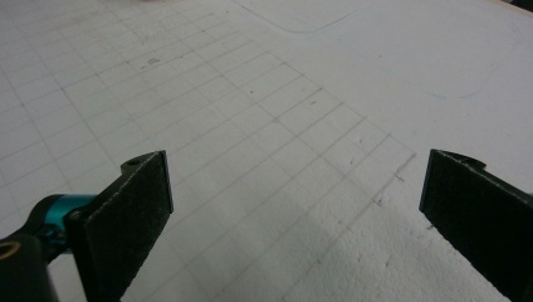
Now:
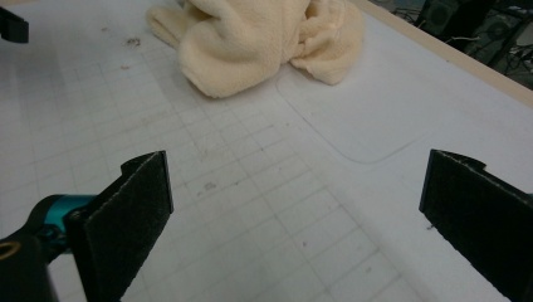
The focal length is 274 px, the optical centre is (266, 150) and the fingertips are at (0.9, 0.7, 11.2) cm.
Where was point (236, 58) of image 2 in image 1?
out of view
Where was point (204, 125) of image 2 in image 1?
[142, 18]
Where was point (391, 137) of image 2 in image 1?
[327, 14]
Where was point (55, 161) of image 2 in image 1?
out of view
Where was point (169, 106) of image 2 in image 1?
[101, 6]
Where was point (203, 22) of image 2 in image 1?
out of view
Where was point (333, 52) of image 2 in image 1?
out of view
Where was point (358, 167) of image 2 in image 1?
[298, 36]
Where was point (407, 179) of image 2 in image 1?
[345, 41]
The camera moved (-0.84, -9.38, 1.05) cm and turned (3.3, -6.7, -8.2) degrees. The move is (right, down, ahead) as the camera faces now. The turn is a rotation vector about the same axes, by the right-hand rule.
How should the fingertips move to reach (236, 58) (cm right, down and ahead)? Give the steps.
Same point in image 1: out of view, so can't triangulate
Depth ~ 26.0 cm
Right of the camera = (x - centre x) * depth / focal length = (236 - 266) * 26.0 / 274 = -2.8 cm
Down from the camera = (y - centre y) * depth / focal length = (58 - 150) * 26.0 / 274 = -8.7 cm
From the fingertips = (right, down, depth) - fingertips = (-2.8, -8.7, 26.0) - (0.9, 0.7, 11.2) = (-3.7, -9.4, 14.8) cm
Between the fingers? no
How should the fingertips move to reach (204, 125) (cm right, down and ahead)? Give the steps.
Same point in image 1: (142, 18)
Lens distortion: small
With the camera's turn undone = (142, 18) rotated by (-3.3, 6.7, 8.2) degrees = (199, 29)
Disparity in y = 29 - 125 = -96 px
Pixels from centre = 29 - 150 = -121 px
Depth = (focal length * move down - pixels from centre * move ahead) / disparity = (274 * (-9.38) - (-121) * 1.05) / (-96) = (-2570.12 - (-127.05)) / (-96) = -2443.07 / (-96) = 25.4 cm
Right of the camera = (x - centre x) * depth / focal length = (204 - 266) * 25.4 / 274 = -5.7 cm
Down from the camera = (y - centre y) * depth / focal length = (125 - 150) * 25.4 / 274 = -2.3 cm
From the fingertips = (right, down, depth) - fingertips = (-5.7, -2.3, 25.4) - (0.9, 0.7, 11.2) = (-6.6, -3.0, 14.2) cm
Between the fingers? no
